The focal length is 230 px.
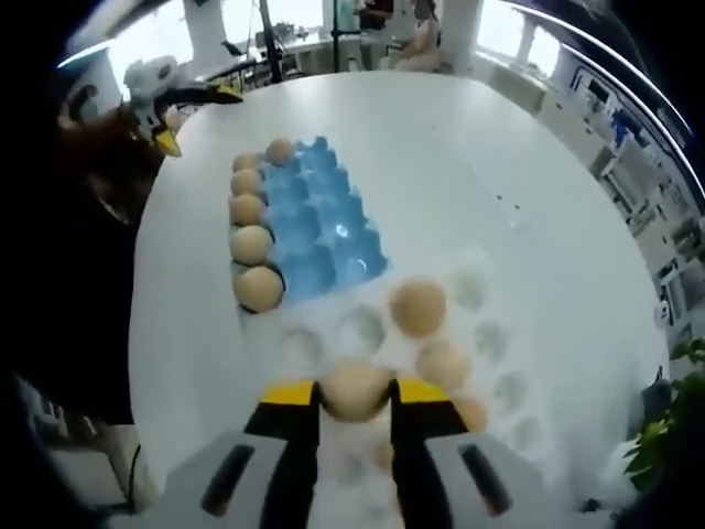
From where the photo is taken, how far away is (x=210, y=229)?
26.6cm

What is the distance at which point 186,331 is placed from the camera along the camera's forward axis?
205mm

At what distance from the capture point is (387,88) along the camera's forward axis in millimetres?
492

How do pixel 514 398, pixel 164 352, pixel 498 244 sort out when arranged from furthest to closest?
pixel 498 244 → pixel 164 352 → pixel 514 398

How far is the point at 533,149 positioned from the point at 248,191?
0.62m

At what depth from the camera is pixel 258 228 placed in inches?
8.04

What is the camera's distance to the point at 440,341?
16.8cm

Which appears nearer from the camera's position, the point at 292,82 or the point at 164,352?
the point at 164,352

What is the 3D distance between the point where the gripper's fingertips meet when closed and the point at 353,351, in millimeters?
44

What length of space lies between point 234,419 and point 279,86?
0.83 metres

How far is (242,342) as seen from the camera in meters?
0.20

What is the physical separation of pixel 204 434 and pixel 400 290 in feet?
0.81

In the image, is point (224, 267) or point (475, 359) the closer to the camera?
point (475, 359)

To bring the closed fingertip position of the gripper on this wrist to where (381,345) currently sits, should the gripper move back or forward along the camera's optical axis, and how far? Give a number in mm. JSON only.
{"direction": "forward", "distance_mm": 43}

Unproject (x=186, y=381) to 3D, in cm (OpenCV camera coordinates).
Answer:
(-18.1, 11.9, 17.9)

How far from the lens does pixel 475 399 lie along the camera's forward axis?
0.457 feet

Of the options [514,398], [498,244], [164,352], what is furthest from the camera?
[498,244]

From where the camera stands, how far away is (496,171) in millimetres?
325

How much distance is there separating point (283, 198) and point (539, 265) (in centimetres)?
33.7

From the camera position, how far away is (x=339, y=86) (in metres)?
0.50

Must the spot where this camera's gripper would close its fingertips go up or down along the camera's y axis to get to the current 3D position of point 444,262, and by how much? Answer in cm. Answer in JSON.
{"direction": "up", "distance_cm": 6.3}

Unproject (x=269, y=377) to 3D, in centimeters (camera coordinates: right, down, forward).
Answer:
(-6.9, 8.6, 16.4)

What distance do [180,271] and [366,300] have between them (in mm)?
243

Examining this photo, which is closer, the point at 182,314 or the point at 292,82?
the point at 182,314

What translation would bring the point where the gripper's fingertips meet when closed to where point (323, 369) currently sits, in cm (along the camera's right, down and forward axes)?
(-3.5, 2.0, 3.6)

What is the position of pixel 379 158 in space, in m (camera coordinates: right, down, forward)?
(0.037, -0.173, 0.325)

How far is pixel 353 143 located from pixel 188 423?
0.45m
